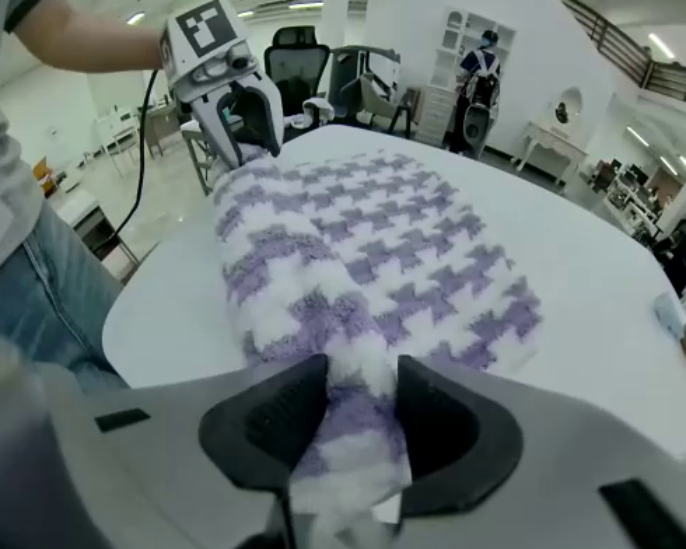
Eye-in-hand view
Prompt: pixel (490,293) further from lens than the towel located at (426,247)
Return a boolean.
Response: false

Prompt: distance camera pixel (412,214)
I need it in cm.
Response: ~24.6 centimetres

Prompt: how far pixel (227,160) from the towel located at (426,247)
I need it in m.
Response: ~0.244 metres

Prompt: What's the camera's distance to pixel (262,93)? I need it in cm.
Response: ~19.6 centimetres

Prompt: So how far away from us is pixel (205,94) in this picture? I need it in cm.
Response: ~16.3 centimetres

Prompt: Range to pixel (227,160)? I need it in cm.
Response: ~20.6 centimetres

